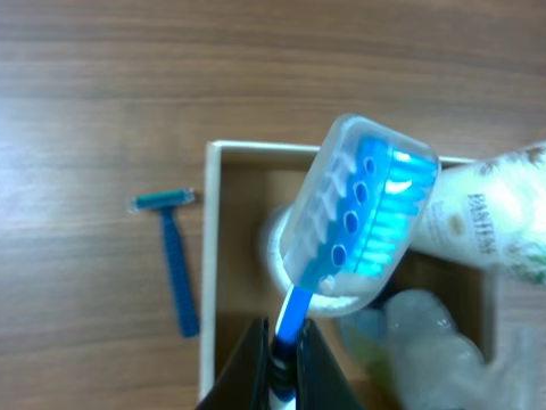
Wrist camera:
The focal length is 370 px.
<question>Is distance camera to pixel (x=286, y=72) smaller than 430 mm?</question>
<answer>Yes.</answer>
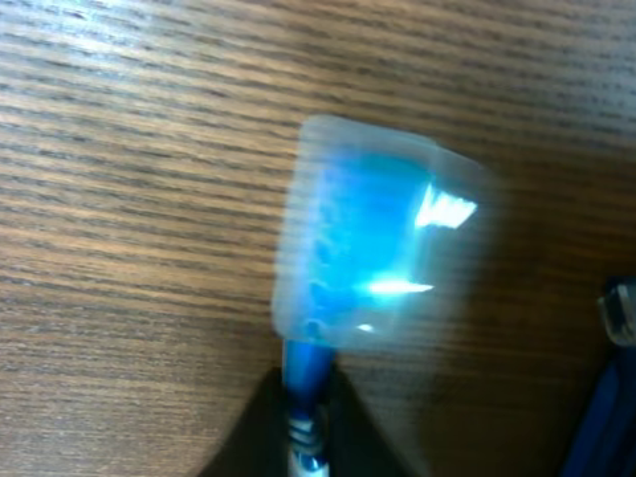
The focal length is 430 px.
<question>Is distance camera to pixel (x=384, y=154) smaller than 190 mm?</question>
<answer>Yes.</answer>
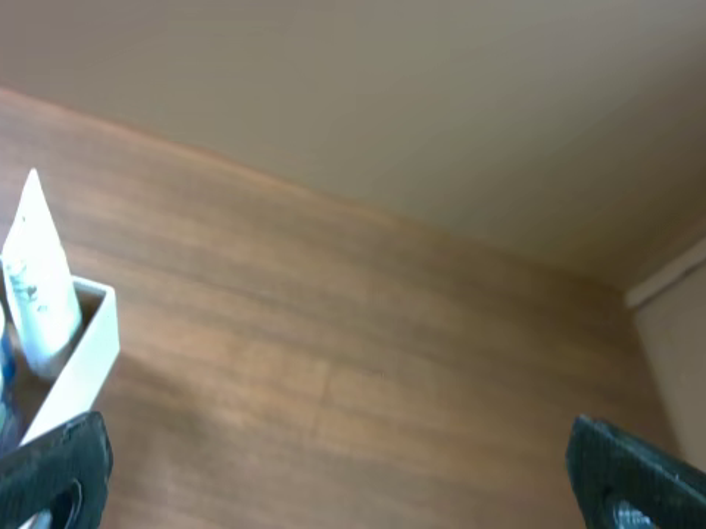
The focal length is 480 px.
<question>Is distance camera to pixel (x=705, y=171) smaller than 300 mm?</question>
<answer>No.</answer>
